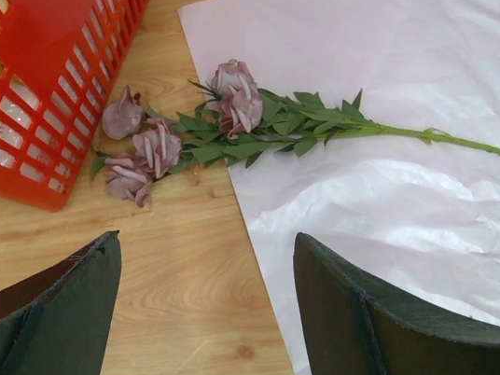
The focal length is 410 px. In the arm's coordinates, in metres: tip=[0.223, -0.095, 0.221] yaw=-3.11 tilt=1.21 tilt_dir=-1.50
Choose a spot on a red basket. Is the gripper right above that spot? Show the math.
Red basket: at (63, 9)
Spot straight below the gripper: (232, 288)
Error right in the image ≈ -0.108 m
Error up in the image ≈ 0.175 m
Image right, in the arm's axes = (cos(yaw), sin(yaw)) = (cos(-3.11), sin(-3.11)) = (-1.000, -0.032)
Image up, in the arm's axes = (-sin(yaw), cos(yaw)) = (0.032, -1.000)
Move = error right * image right + error up * image up = -0.108 * (-1.000, -0.032) + 0.175 * (0.032, -1.000) = (0.114, -0.172) m
New position = tip + move = (0.223, -0.095) + (0.114, -0.172) = (0.337, -0.267) m
Distance to move = sqrt(0.114^2 + (-0.172)^2) = 0.206 m
Lined up (within 0.02 m)? 0.206 >= 0.02, so no
